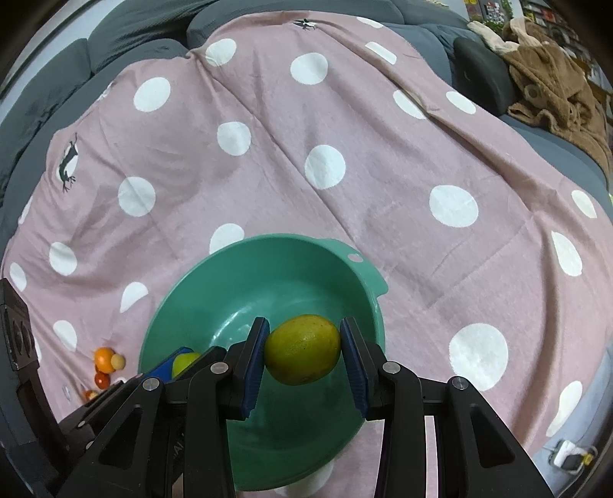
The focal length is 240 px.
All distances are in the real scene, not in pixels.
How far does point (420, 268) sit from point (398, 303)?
0.159 ft

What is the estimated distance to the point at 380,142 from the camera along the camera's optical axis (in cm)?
29.6

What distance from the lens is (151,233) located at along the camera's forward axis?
0.334 m

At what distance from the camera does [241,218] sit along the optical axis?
0.373 meters

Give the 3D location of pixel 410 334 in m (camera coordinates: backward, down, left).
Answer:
(-0.206, 0.069, -0.102)

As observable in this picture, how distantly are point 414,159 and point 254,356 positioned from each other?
1.036 ft

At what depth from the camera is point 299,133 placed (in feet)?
1.092

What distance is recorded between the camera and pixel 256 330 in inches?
4.16

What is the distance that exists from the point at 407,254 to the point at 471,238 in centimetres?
8.3

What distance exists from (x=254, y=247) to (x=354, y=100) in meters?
0.274

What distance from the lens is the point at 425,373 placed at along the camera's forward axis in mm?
178

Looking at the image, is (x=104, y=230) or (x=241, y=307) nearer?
(x=241, y=307)

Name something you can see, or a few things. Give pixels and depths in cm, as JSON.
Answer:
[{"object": "yellow-green lemon", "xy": [303, 349], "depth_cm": 9.9}]

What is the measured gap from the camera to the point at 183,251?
365mm

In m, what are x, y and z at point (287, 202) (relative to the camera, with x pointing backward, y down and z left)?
(-0.360, -0.094, 0.028)

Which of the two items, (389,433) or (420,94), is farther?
(420,94)

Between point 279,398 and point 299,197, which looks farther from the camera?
point 299,197

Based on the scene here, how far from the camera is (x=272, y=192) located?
1.212ft
